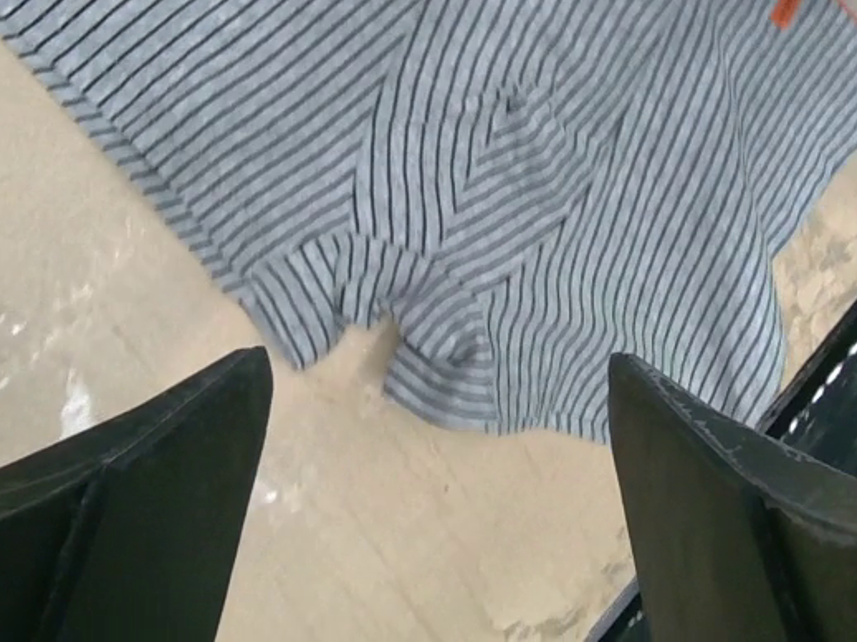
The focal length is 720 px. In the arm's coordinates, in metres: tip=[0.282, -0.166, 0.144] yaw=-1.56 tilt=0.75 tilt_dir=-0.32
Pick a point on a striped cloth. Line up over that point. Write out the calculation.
Striped cloth: pixel (430, 70)
Spot straight below the gripper: (349, 264)
Offset right in the picture ≈ 0.032 m
Offset up in the picture ≈ 0.075 m
Picture right, in the arm's axes = (cos(yaw), sin(yaw)) = (cos(-1.56), sin(-1.56)) = (0.011, -1.000)
Picture up, in the arm's axes = (-sin(yaw), cos(yaw)) = (1.000, 0.011)
Move = offset right × picture right + offset up × picture up = 0.032 × (0.011, -1.000) + 0.075 × (1.000, 0.011) = (0.075, -0.031) m
New position = tip + move = (0.282, -0.166) + (0.075, -0.031) = (0.357, -0.197) m
Length of the move = √(0.075² + (-0.031)²) = 0.081 m
Lined up before the move (within 0.02 m)? 0.081 ≥ 0.02, so no
